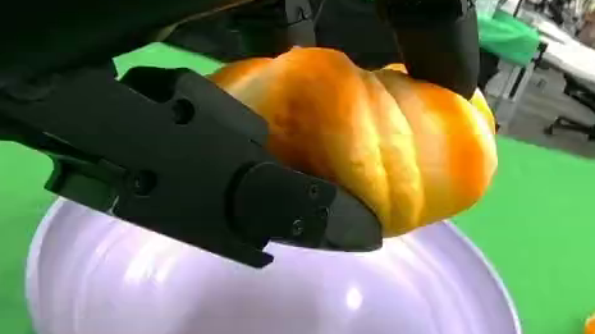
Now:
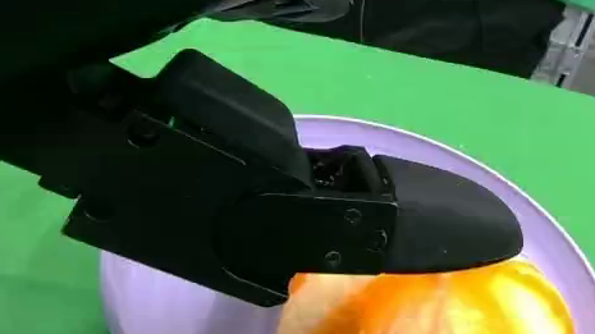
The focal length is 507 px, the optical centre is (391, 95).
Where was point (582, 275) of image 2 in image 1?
[495, 294]
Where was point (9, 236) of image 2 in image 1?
out of view
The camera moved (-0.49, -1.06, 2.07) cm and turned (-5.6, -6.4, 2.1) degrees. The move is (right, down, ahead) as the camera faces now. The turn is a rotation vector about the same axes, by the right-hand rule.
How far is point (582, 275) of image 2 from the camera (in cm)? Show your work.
In image 1: (495, 294)
Lens distortion: small
Without the rotation = (495, 294) rotated by (5.6, 6.4, -2.1) degrees = (558, 239)
Shift in y = 239 − 275 = -36 px
Pixels from centre = 239 − 95 = 144 px
Depth = (focal length × move down − pixels from centre × move ahead) / shift = (507 × (-1.06) − 144 × 2.07) / (-36) = (-537.42 − 298.08) / (-36) = -835.5 / (-36) = 23.2 cm
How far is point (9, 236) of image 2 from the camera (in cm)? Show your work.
In image 1: out of view, so can't triangulate
Estimated depth ≈ 18.6 cm
